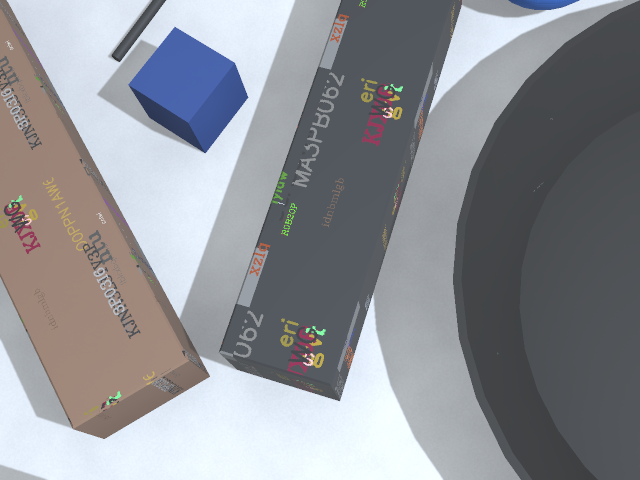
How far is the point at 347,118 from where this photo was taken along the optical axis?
357mm

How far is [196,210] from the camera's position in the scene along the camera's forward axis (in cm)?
39.3

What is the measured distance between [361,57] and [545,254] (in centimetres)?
10.6

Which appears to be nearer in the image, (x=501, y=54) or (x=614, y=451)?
(x=614, y=451)

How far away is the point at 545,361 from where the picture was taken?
355 millimetres

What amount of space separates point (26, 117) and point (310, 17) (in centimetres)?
13.0

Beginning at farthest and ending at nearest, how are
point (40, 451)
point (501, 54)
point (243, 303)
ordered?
point (501, 54), point (40, 451), point (243, 303)

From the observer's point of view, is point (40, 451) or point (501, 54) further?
point (501, 54)

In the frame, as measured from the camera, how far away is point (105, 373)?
1.107ft

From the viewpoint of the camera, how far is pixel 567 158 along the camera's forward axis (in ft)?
1.234

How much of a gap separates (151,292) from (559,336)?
0.509 ft

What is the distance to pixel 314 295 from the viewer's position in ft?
1.105

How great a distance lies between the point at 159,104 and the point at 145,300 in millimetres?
82

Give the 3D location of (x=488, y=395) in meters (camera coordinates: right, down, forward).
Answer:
(0.057, 0.052, 0.316)

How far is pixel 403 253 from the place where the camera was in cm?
37.8

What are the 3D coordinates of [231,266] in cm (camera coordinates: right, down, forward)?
(-3.6, 1.1, 38.4)

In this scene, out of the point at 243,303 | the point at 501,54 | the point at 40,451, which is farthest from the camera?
the point at 501,54

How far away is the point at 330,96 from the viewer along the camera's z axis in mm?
360

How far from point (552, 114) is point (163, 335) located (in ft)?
0.555

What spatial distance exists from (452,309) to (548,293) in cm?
3.7

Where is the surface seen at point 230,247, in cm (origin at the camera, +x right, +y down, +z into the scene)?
(-3.7, 0.3, 38.6)

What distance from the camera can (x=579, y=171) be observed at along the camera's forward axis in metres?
0.377
